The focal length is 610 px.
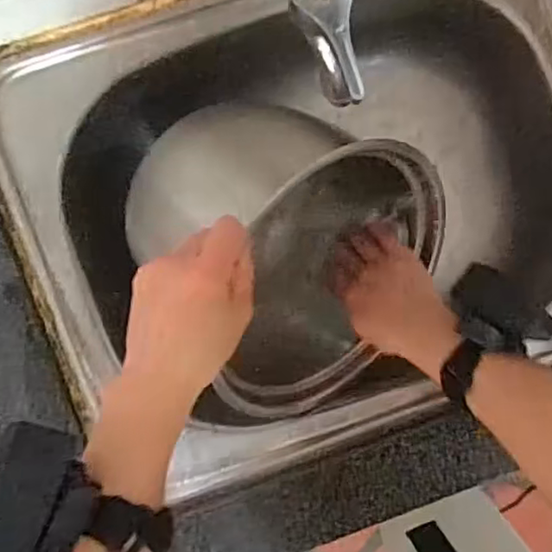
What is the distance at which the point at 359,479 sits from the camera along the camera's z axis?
50.1 centimetres

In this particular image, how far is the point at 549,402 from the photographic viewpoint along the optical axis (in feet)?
1.184

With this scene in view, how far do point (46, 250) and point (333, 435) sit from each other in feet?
0.897

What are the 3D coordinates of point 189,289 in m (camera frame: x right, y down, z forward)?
(-0.046, 0.007, 0.355)

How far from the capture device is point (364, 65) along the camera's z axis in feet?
2.064

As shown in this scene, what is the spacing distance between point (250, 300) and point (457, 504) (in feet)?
1.346

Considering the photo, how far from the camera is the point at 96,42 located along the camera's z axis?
0.489 m

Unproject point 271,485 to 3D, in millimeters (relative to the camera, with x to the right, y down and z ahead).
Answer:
(0, 170, 508)

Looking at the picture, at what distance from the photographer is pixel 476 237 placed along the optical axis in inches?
24.87

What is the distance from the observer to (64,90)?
0.499m

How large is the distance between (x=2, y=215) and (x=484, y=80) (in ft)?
1.479

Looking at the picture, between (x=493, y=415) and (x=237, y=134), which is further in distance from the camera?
(x=237, y=134)

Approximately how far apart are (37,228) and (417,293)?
1.011 feet

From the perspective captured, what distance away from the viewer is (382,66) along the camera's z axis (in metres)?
0.626

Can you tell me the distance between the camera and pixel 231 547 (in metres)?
0.506

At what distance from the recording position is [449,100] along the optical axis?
2.008 ft

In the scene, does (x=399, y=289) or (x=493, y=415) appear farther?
(x=399, y=289)

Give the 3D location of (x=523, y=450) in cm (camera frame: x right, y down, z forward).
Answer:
(15.7, 10.9, 37.0)

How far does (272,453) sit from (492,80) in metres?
0.409

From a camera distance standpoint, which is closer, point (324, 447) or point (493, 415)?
point (493, 415)

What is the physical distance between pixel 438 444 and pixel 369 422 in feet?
0.196
